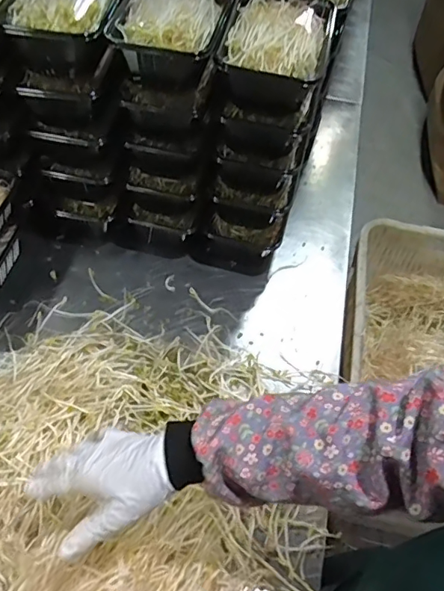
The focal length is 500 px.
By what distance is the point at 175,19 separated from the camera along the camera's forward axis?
0.58 meters

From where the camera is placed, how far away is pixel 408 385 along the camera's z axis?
38.8 centimetres

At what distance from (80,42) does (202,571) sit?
1.928 ft

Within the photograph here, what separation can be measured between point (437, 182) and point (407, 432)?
2004mm

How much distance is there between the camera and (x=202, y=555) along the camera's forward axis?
1.716ft

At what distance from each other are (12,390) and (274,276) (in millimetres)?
408

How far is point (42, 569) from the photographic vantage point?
1.550 ft

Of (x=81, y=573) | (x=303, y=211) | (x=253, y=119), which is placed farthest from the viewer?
(x=303, y=211)

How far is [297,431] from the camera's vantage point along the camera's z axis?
389 mm

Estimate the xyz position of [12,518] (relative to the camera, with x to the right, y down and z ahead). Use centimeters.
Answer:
(-22.6, 24.1, 53.0)

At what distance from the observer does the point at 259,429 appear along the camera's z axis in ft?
1.35

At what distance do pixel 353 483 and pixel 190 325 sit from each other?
0.38 metres

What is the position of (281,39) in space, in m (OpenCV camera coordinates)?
(0.066, -0.284, 0.571)

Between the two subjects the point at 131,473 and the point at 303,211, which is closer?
the point at 131,473

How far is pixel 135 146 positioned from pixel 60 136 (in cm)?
9.7

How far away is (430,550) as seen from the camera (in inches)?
11.85

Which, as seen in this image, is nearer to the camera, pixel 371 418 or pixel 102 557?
pixel 371 418

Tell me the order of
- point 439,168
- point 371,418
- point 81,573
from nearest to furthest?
point 371,418 < point 81,573 < point 439,168

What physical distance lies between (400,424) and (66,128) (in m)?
0.54

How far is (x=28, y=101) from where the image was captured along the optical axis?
2.048 feet

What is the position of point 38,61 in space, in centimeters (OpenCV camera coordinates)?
(-21.2, -26.9, 58.3)

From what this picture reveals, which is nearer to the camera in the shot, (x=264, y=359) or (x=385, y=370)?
(x=264, y=359)

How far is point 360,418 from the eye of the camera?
38.8cm
